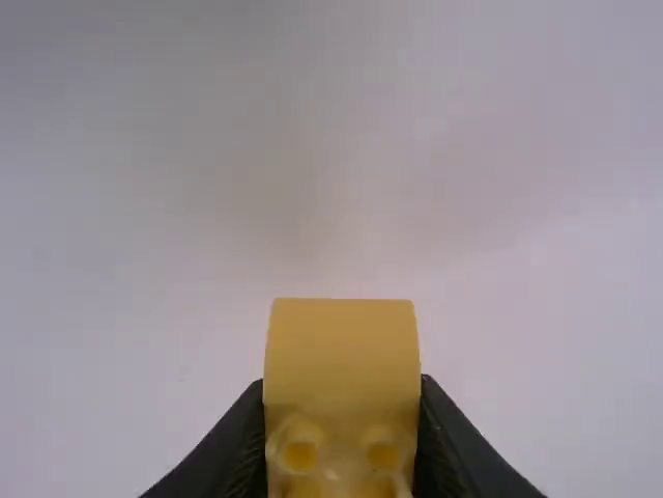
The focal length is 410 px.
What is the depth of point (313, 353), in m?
0.08
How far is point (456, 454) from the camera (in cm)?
6.0
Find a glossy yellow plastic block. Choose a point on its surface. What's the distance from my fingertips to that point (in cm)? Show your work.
Where the fingertips would meet: at (342, 399), depth ≈ 9.5 cm
Glossy yellow plastic block: at (342, 388), depth ≈ 7.7 cm
Ahead = object depth − fingertip depth = 7.7 − 9.5 = -1.8 cm
Right of the fingertips ≈ 0.0 cm
Down from the fingertips ≈ -0.9 cm
Total distance = √(ahead² + right² + down²) = √((-1.8)² + 0.0² + (-0.9)²) = 2.0 cm
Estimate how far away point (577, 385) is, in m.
0.25
